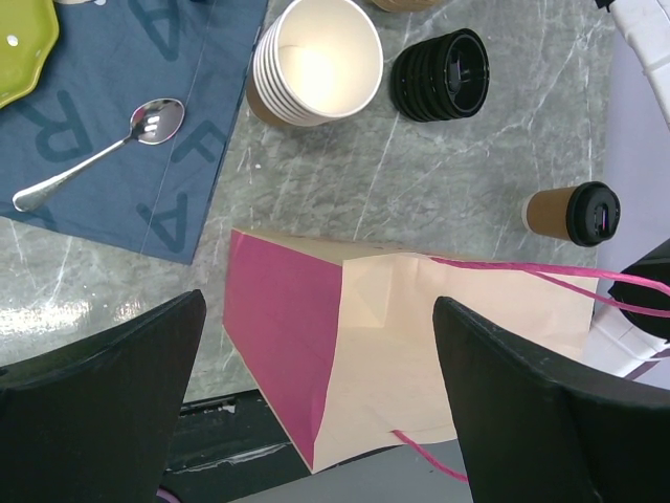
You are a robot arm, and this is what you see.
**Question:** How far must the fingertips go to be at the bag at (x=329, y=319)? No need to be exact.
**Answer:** Roughly 0.06 meters.

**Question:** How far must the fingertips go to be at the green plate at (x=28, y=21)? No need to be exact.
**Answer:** Roughly 0.38 meters.

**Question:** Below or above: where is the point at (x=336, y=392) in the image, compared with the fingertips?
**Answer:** Below.

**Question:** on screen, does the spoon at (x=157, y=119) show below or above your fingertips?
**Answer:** Above.

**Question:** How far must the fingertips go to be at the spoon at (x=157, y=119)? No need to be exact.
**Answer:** Roughly 0.32 meters.

